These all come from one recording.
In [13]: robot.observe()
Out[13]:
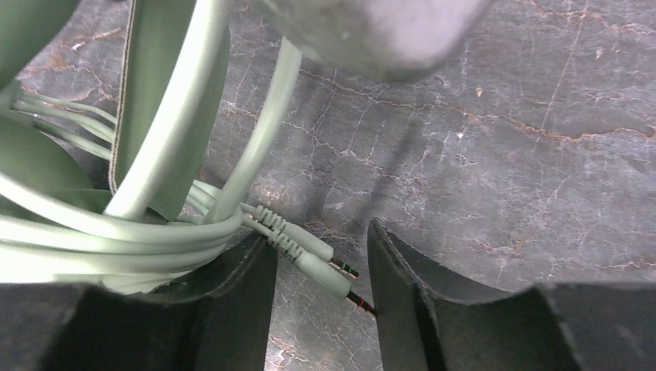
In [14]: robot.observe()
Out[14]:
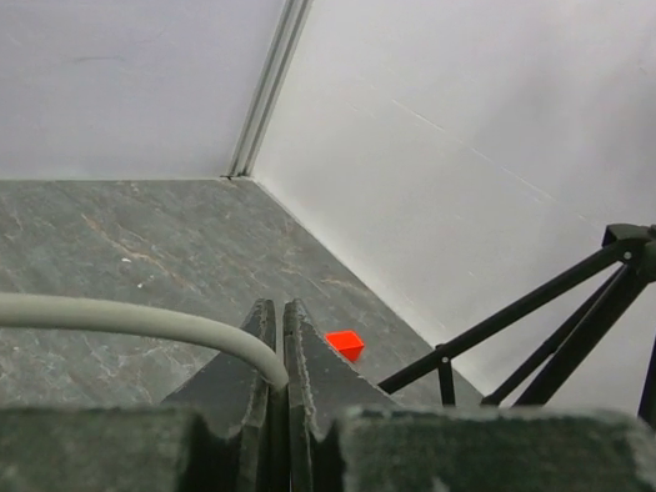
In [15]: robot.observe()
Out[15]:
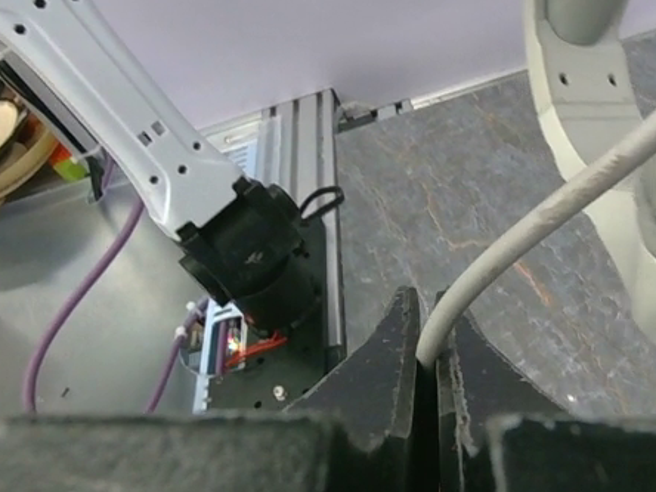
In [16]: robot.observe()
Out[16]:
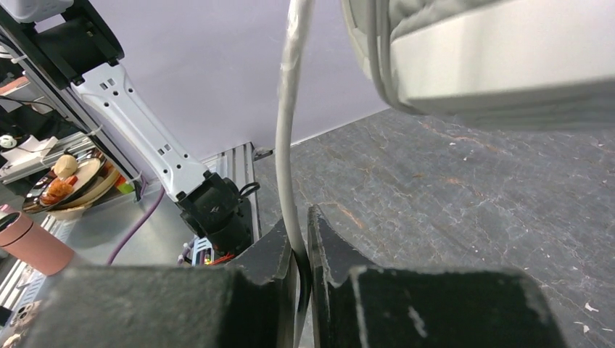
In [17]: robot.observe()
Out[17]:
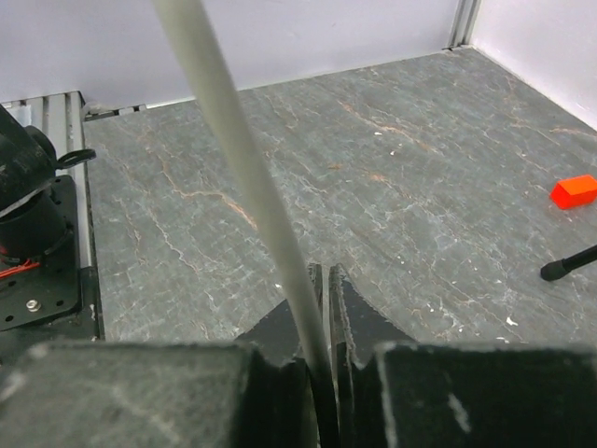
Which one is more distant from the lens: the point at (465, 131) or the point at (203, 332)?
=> the point at (465, 131)
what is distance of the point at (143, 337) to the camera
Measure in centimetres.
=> 37.1 cm
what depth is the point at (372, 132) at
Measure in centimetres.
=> 57.7 cm
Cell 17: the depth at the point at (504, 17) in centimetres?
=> 71.6 cm
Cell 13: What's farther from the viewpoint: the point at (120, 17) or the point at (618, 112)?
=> the point at (120, 17)
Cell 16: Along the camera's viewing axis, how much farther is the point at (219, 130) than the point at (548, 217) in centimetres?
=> 35.0 cm
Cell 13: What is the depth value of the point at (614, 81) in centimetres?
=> 15.5 cm
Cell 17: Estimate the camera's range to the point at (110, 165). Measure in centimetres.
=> 53.4 cm
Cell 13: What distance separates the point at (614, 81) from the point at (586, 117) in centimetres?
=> 2.2 cm
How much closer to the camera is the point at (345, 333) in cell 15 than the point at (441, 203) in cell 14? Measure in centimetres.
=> 19.3 cm
